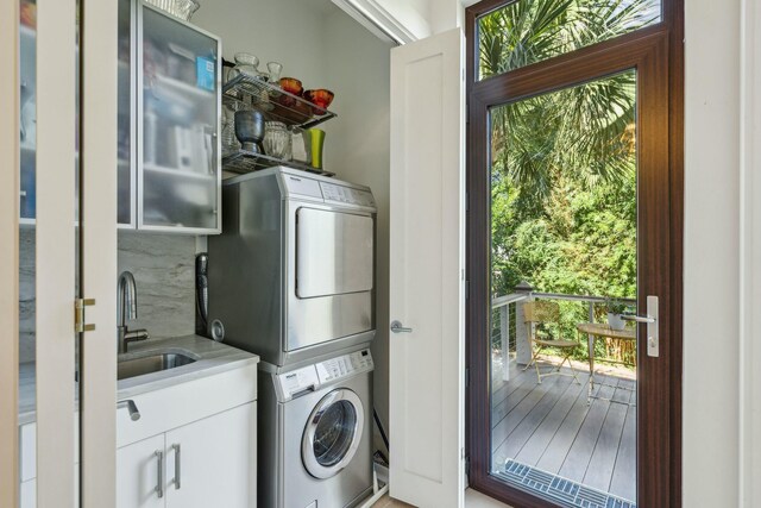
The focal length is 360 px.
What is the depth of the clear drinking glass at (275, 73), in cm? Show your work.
Edges: (274, 61), (274, 83)
Actual size ≈ 12.5 cm
Size in the image = 83 - 61 = 22 px
Distance from the camera = focal length × actual size / size in the image = 360 × 12.5 / 22 = 204.5 cm
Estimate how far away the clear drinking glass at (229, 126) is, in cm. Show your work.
Edges: (224, 103), (228, 155)
Actual size ≈ 27.5 cm
Size in the image = √((228 - 224)² + (155 - 103)²) = 52 px
Distance from the camera = focal length × actual size / size in the image = 360 × 27.5 / 52 = 190.4 cm
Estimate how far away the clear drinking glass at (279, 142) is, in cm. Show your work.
Edges: (278, 121), (278, 158)
Actual size ≈ 20.8 cm
Size in the image = 158 - 121 = 37 px
Distance from the camera = focal length × actual size / size in the image = 360 × 20.8 / 37 = 202.4 cm
